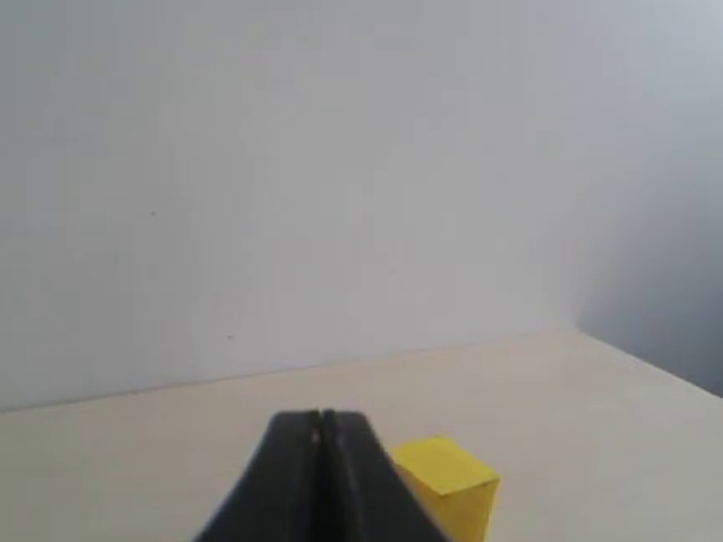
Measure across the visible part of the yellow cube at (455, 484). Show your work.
True span ≈ 7.2 cm
Endpoints: (417, 440), (490, 525)
Span in pixels = √((490 - 417)² + (525 - 440)²) = 112 px
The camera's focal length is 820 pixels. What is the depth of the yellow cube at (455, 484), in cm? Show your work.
Distance = focal length × true span / span in pixels = 820 × 7.2 / 112 = 52.7 cm
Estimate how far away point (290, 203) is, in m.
0.730
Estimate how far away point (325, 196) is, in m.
0.746
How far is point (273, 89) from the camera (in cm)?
68.3
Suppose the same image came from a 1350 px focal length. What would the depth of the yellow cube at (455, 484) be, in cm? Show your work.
Distance = focal length × true span / span in pixels = 1350 × 7.2 / 112 = 86.8 cm
